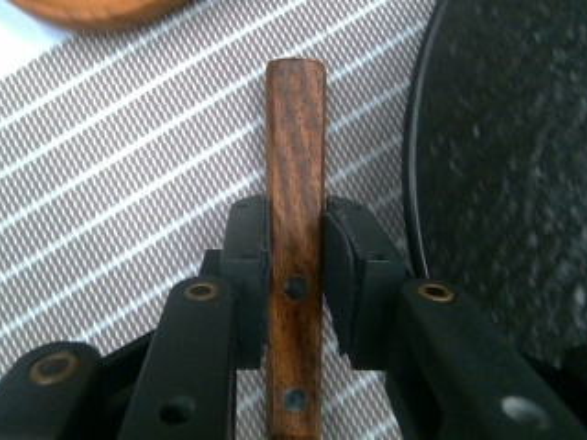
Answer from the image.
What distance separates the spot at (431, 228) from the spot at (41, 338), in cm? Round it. 10
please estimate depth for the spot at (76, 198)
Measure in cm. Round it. 11
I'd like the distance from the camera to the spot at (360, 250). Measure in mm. 79
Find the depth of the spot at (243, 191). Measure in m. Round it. 0.11
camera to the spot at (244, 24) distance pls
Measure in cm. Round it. 12
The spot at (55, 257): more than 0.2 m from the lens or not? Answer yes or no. No
